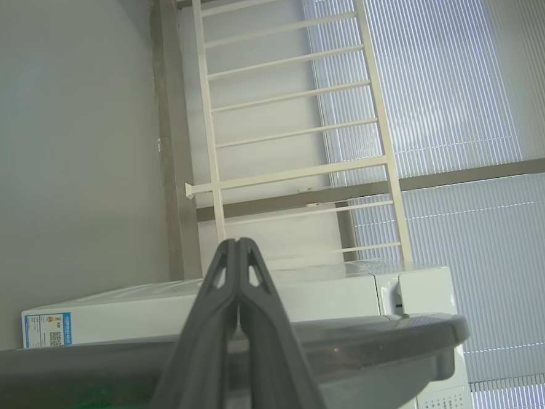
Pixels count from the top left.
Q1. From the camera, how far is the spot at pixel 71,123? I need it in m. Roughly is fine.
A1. Around 0.75 meters.

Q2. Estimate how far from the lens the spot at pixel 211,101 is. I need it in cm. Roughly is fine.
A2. Its depth is about 129 centimeters.

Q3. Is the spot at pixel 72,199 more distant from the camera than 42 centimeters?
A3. Yes

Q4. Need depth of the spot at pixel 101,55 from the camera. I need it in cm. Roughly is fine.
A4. About 92 centimeters from the camera.

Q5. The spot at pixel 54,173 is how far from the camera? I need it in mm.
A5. 675 millimeters.

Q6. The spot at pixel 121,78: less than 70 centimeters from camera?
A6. No

